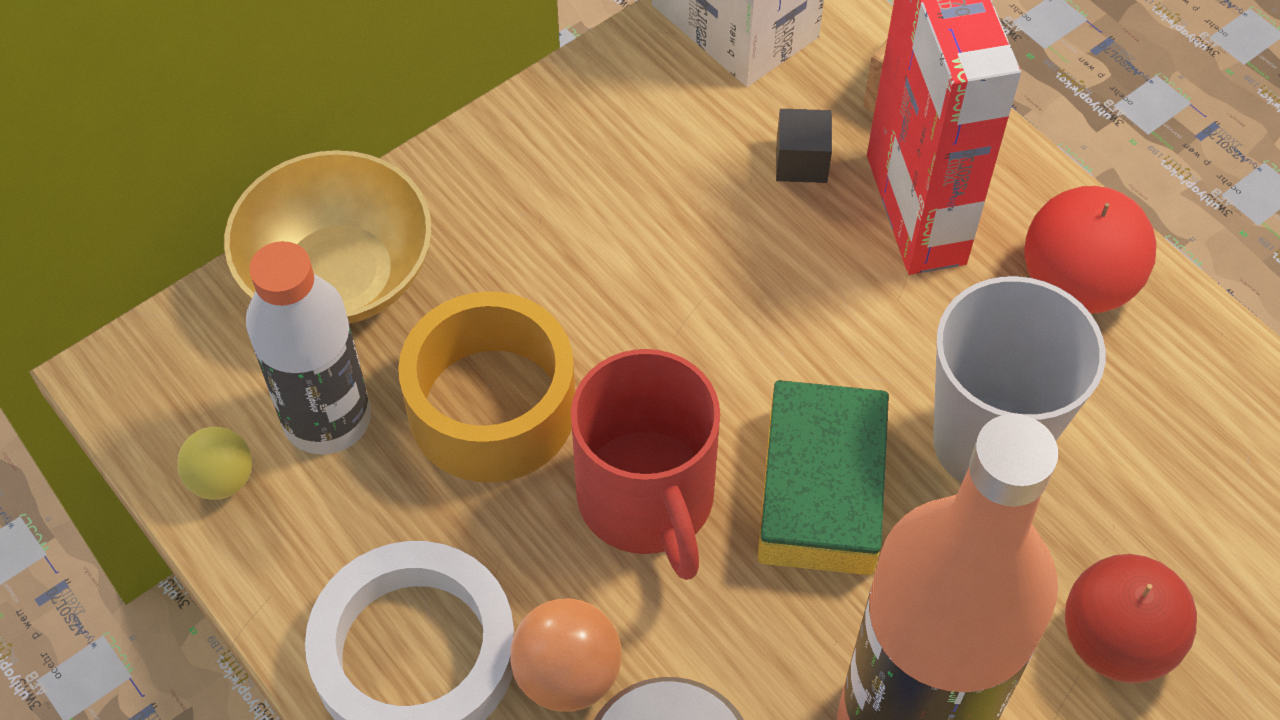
Where along the depth axis is the bowl @ (336, 225), counting from the camera? 106.9 cm
Can you tell how far the box @ (940, 125) is from the camera? 93.7 cm
What depth would a depth sensor at the camera report for point (1261, 688)? 92.3 cm
Looking at this photo, what's the depth of point (590, 300)? 104.7 cm
I'm trying to figure out how much farther back point (616, 1) is than point (1006, 690). Any idea? 151.5 cm
